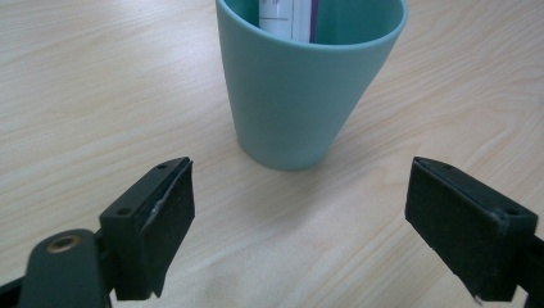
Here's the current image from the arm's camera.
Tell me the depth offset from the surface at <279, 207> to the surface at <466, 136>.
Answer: 5.0 centimetres more distance.
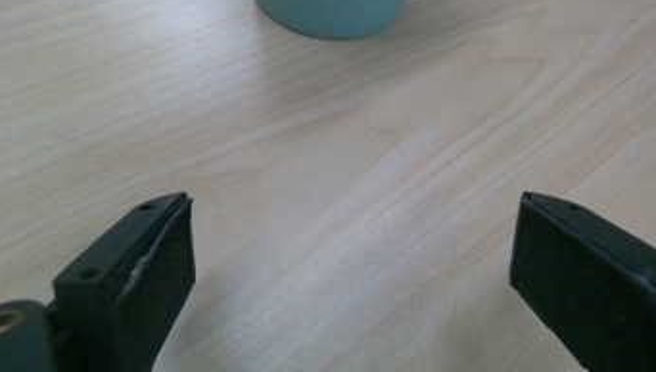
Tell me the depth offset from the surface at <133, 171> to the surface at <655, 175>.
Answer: 2.4 centimetres more distance.
